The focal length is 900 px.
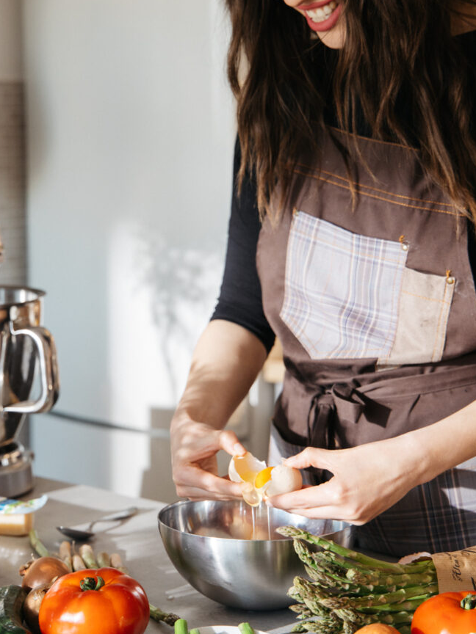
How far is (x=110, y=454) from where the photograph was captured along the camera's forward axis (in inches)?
102

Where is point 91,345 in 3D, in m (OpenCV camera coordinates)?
(-0.42, 0.08, 2.59)

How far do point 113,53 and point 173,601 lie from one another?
1.75 metres

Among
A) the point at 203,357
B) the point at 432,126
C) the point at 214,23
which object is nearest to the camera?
the point at 432,126

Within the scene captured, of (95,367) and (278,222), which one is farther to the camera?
(95,367)

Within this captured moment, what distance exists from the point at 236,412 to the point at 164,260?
0.45m

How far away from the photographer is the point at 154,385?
2.48m

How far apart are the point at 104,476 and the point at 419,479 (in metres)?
1.74

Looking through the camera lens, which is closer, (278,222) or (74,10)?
(278,222)

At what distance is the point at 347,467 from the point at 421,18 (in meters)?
0.57

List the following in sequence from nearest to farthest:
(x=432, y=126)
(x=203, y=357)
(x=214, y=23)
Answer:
(x=432, y=126), (x=203, y=357), (x=214, y=23)

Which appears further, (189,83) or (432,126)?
(189,83)

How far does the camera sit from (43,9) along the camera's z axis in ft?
8.37

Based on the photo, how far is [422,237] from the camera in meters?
1.20

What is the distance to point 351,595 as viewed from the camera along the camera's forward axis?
0.88 metres

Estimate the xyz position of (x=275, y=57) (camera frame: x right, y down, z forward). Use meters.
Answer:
(0.06, -0.38, 1.31)

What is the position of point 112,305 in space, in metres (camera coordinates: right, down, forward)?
(-0.36, -0.03, 2.54)

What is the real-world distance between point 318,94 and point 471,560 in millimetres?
702

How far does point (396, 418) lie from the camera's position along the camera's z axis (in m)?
1.21

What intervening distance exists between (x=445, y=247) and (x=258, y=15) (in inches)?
17.1

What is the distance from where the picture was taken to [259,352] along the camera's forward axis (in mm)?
1406

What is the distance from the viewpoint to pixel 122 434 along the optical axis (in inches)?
101

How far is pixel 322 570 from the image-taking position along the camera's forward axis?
0.87 m
